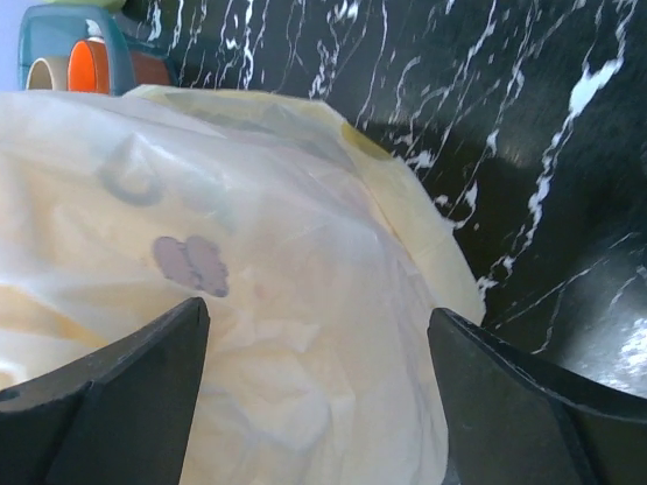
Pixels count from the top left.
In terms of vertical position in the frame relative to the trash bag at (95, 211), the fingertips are further down.
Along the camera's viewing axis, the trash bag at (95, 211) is 14.6 cm out.
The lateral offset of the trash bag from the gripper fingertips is 7.0 cm left.
